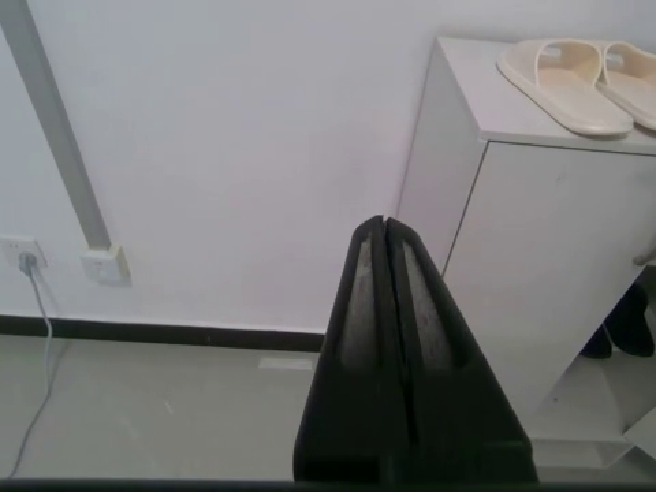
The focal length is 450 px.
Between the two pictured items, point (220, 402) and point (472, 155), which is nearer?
point (472, 155)

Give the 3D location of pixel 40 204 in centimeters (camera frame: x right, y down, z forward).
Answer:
(-55.3, -8.0, 85.9)

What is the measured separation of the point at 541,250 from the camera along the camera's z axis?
537 millimetres

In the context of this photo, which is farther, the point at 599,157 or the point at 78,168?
the point at 78,168

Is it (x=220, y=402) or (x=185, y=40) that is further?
(x=220, y=402)

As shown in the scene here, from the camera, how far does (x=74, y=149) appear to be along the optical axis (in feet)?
2.559

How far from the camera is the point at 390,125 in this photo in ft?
2.467

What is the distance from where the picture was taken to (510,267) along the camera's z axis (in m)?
0.556

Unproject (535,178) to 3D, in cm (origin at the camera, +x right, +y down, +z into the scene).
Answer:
(22.2, -7.3, 46.5)

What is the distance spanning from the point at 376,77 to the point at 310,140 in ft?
0.505

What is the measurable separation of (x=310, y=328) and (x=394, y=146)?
0.532 m

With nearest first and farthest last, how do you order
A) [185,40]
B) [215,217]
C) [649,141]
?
[649,141]
[185,40]
[215,217]

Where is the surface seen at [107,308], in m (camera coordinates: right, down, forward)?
(-0.524, 0.148, 1.055)

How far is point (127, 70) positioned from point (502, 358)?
751 millimetres

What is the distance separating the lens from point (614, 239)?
1.730 feet

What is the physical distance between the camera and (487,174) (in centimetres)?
46.1

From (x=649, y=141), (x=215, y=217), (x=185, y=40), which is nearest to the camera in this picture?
(x=649, y=141)

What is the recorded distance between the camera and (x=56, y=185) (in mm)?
830

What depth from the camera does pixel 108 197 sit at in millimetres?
852

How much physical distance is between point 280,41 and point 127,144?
1.068 feet

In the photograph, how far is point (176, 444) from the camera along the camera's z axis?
3.201ft

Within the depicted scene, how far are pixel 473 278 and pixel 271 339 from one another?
0.675 metres

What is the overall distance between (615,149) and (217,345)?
0.971m
